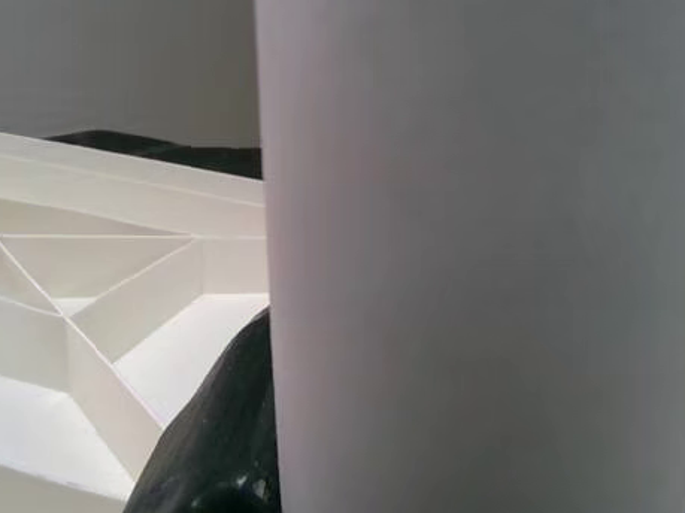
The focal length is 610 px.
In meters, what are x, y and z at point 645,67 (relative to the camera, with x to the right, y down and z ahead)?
(0.022, -0.014, 0.043)

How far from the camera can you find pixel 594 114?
44 millimetres

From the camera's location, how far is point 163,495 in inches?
2.34

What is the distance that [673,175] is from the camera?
4.6cm

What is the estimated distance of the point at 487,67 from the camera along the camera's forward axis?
0.143ft

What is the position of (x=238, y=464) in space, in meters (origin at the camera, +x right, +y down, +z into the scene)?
(-0.010, 0.020, 0.059)

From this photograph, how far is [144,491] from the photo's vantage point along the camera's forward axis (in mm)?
63

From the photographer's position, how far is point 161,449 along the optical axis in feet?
0.217

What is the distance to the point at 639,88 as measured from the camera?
43mm

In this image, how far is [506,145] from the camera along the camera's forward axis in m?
0.045

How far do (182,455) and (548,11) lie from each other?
5.2 centimetres

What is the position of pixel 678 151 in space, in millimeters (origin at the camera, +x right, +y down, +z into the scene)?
(26, -8, 45)

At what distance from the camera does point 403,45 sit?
0.147ft
